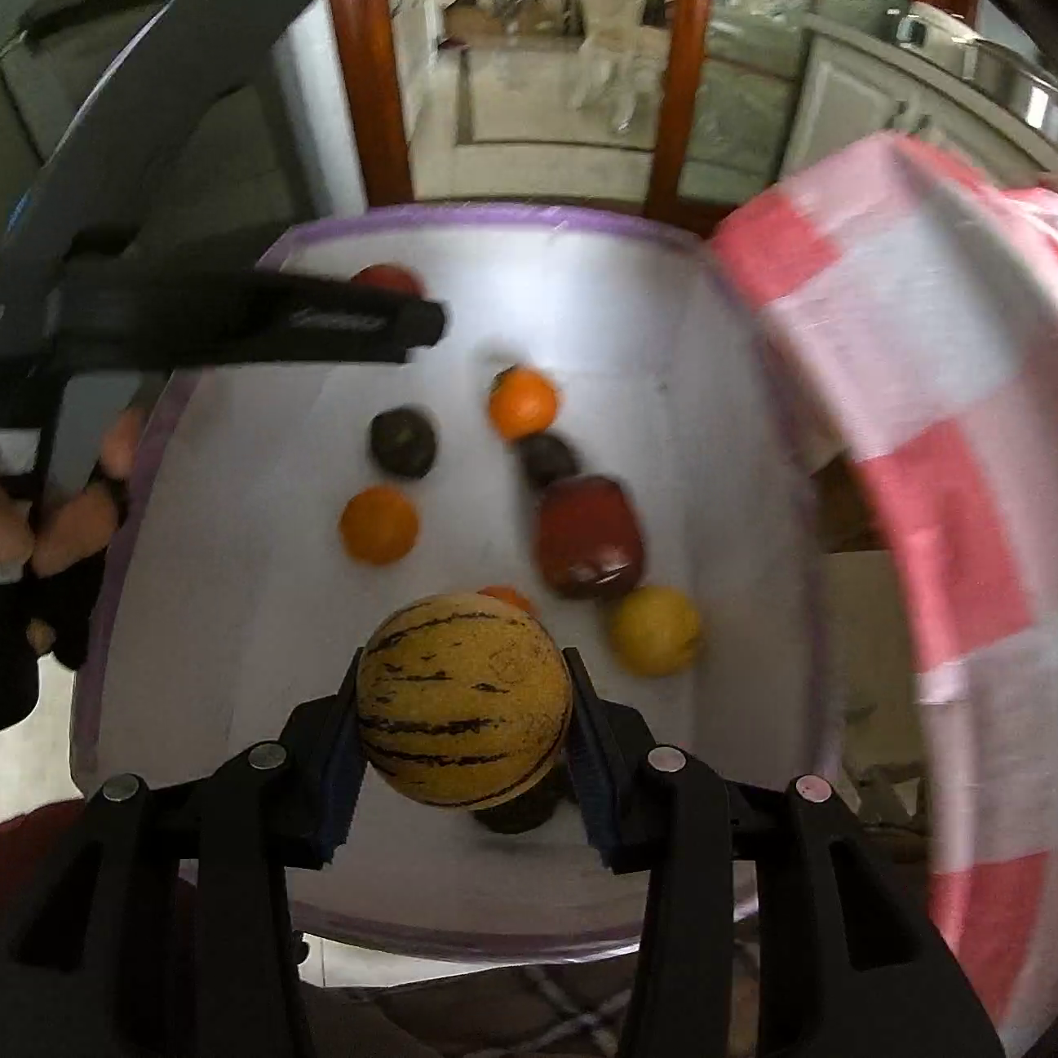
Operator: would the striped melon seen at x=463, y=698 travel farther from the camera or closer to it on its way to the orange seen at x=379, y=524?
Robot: farther
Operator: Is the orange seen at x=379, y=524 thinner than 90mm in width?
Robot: yes
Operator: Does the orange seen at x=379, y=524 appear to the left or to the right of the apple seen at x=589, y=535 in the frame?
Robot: left
